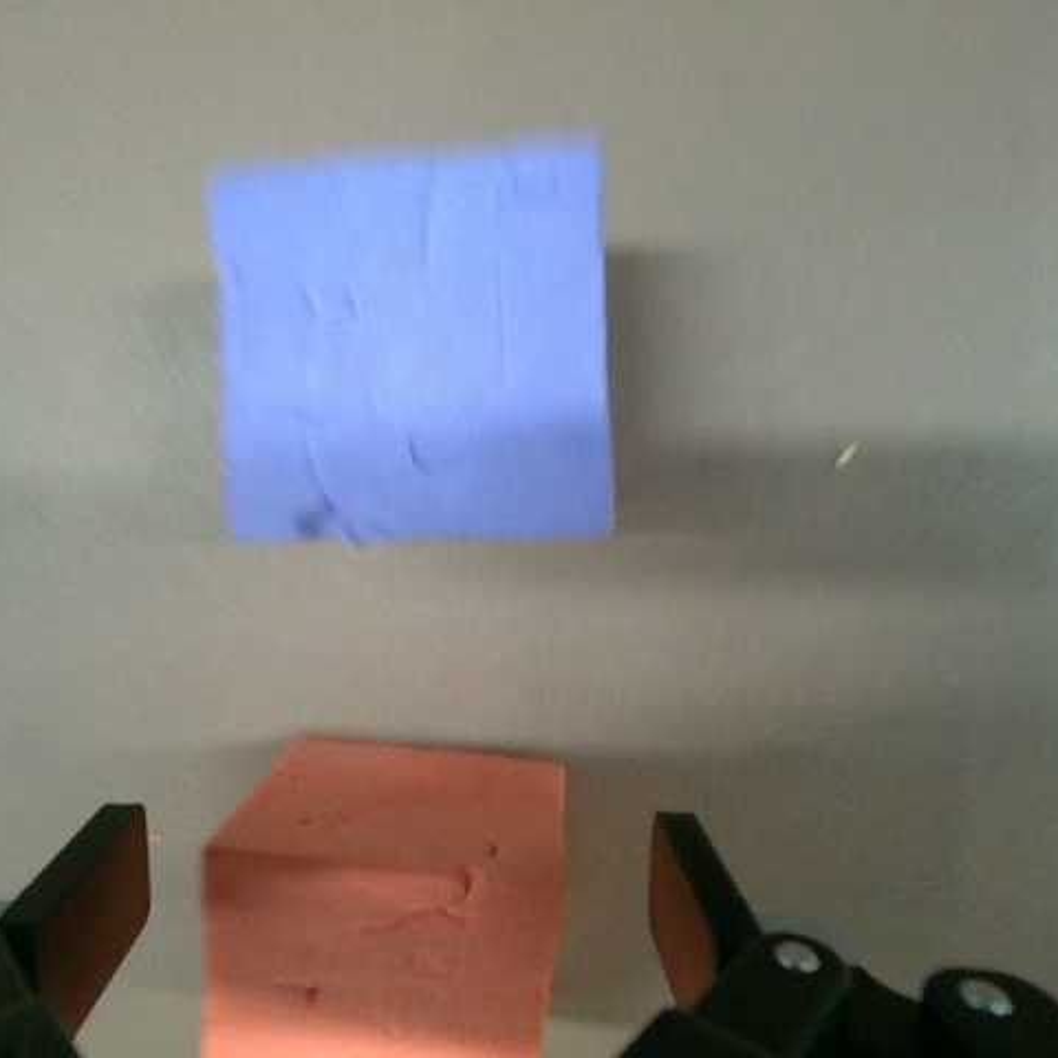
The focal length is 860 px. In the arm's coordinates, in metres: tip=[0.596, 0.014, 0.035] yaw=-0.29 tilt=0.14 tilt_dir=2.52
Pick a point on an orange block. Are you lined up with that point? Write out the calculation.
Orange block: at (386, 904)
Going straight down, the gripper lands at: (400, 861)
Offset right in the picture ≈ 0.002 m
Offset up in the picture ≈ 0.003 m
Picture right, in the arm's axes = (cos(yaw), sin(yaw)) = (cos(-0.29), sin(-0.29)) = (0.958, -0.286)
Picture up, in the arm's axes = (-sin(yaw), cos(yaw)) = (0.286, 0.958)
Move = offset right × picture right + offset up × picture up = 0.002 × (0.958, -0.286) + 0.003 × (0.286, 0.958) = (0.003, 0.002) m
New position = tip + move = (0.596, 0.014) + (0.003, 0.002) = (0.599, 0.016) m
Distance to move = √(0.003² + 0.002²) = 0.004 m
Lined up (within 0.02 m)? 0.004 < 0.02, so yes
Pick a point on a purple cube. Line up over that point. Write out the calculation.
Purple cube: at (415, 351)
Going straight down, the gripper lands at: (400, 861)
Offset right in the picture ≈ 0.010 m
Offset up in the picture ≈ 0.092 m
Picture right, in the arm's axes = (cos(yaw), sin(yaw)) = (cos(-0.29), sin(-0.29)) = (0.958, -0.286)
Picture up, in the arm's axes = (-sin(yaw), cos(yaw)) = (0.286, 0.958)
Move = offset right × picture right + offset up × picture up = 0.010 × (0.958, -0.286) + 0.092 × (0.286, 0.958) = (0.036, 0.085) m
New position = tip + move = (0.596, 0.014) + (0.036, 0.085) = (0.632, 0.099) m
Distance to move = √(0.036² + 0.085²) = 0.092 m
Lined up to begin with (within 0.02 m)? 0.092 ≥ 0.02, so no
